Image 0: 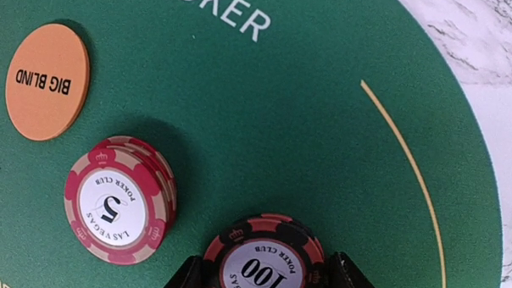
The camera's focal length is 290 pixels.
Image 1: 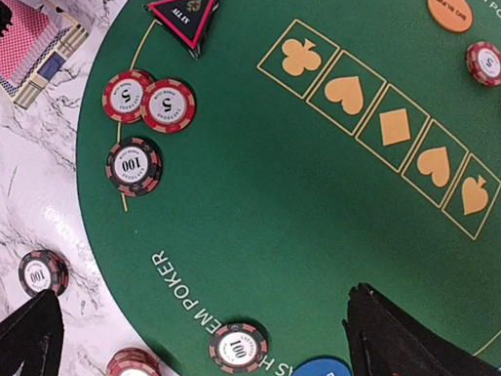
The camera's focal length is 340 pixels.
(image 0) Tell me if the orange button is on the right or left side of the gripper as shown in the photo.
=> left
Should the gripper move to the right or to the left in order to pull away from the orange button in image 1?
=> left
